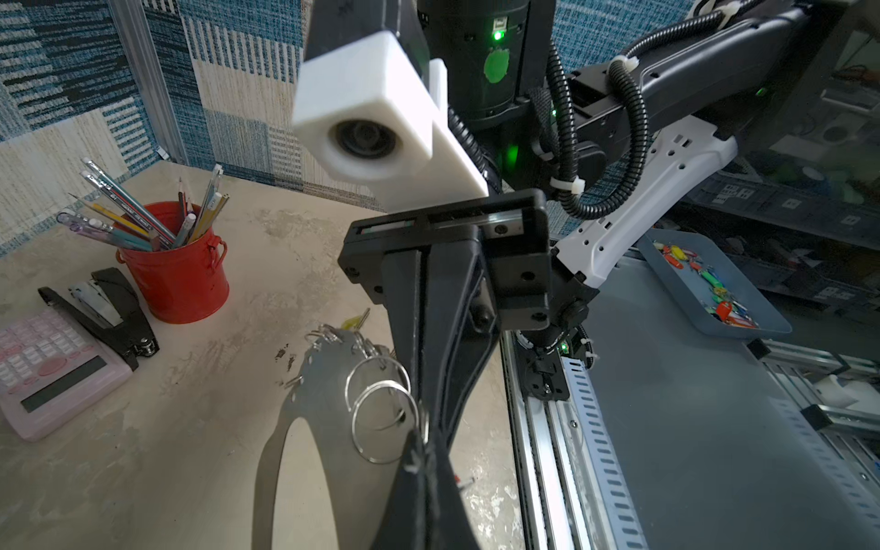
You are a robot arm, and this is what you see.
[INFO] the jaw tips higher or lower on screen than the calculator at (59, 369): Lower.
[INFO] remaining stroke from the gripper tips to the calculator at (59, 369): 0.184 metres.
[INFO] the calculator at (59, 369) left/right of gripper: Left.
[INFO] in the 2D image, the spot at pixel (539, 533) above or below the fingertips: Below.
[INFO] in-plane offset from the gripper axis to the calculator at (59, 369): Left 0.374 metres, down 0.147 metres.
